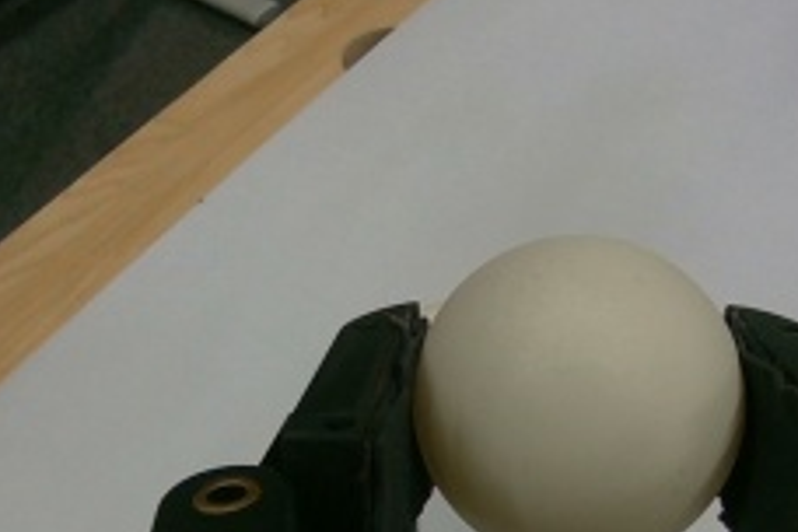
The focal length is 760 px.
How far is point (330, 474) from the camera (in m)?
0.07
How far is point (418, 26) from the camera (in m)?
0.43
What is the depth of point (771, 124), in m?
0.36
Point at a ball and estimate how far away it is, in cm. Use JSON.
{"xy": [579, 376], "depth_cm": 7.8}
